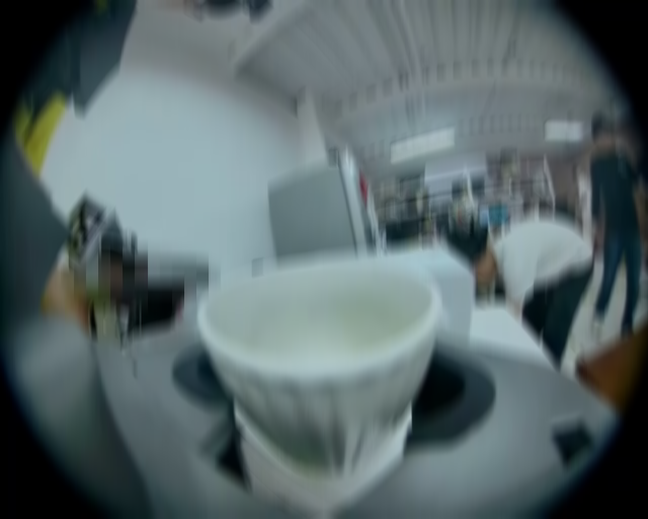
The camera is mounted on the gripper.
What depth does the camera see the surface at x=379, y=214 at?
3.31 meters.
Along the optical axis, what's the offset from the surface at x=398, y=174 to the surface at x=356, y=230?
-2.54 meters.
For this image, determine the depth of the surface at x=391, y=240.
2.92 meters.
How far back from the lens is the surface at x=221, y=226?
0.75 meters.
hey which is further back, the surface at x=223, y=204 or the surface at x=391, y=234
The surface at x=391, y=234.
